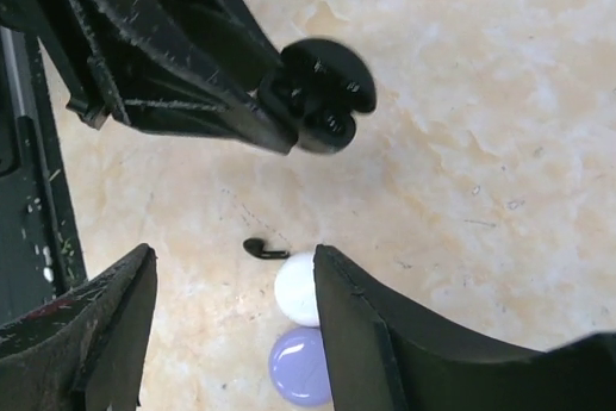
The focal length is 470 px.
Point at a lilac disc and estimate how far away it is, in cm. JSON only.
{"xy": [296, 359], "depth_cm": 29.7}
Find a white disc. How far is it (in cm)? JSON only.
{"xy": [293, 286], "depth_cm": 30.6}
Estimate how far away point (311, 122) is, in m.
0.206
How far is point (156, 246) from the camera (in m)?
0.359
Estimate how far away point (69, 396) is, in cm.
7.1
